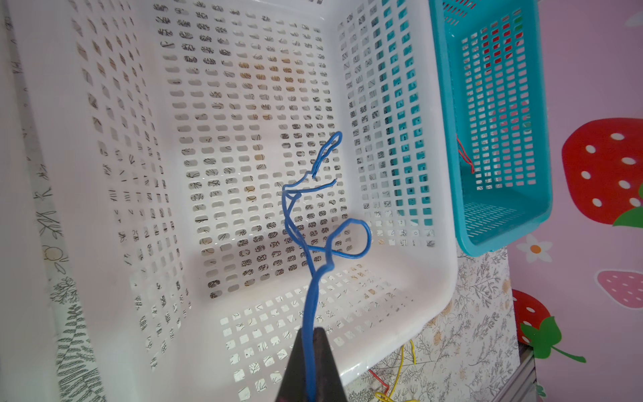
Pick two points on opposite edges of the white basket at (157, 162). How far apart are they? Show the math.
Actual span ≈ 25.9 cm
Edges: (58, 208), (447, 168)
Span in pixels = √((447 - 58)² + (208 - 168)²) = 391 px
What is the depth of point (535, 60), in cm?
33.4
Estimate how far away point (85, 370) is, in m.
0.168
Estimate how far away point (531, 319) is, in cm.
53.7
